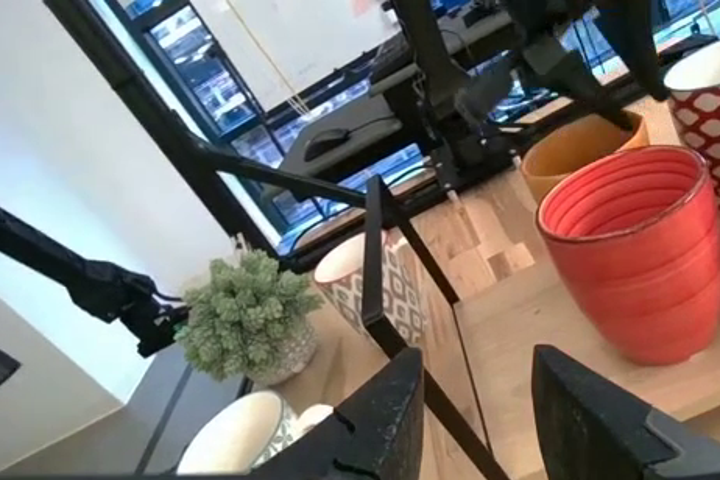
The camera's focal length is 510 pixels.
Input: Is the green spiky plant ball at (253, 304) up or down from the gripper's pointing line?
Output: down
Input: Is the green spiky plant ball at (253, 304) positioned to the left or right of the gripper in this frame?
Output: left
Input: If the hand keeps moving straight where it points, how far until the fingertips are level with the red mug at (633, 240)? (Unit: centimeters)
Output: 13.1
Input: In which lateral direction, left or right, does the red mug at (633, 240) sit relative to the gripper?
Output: right
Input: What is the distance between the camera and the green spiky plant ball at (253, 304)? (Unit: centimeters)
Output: 51.2
